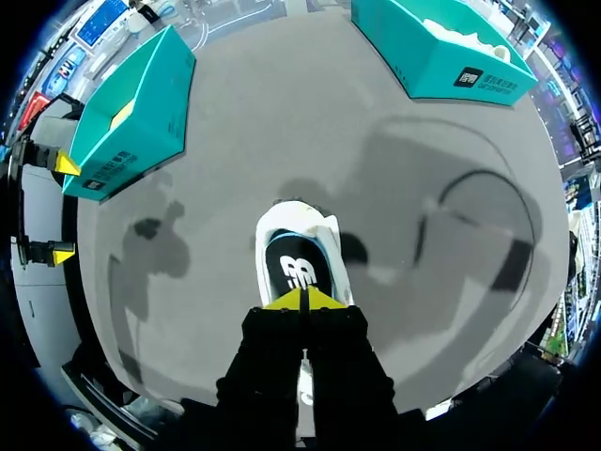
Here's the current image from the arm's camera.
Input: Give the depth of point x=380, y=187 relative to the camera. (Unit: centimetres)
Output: It's 26 cm away.
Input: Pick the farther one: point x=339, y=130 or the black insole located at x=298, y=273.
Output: Point x=339, y=130 lies farther out.
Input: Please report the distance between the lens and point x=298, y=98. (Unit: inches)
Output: Its depth is about 11 in.
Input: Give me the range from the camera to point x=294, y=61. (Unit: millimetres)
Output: Point x=294, y=61 sits about 296 mm away.
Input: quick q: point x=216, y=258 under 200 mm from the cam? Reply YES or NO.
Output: NO
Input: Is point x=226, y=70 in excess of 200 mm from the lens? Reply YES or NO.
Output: YES
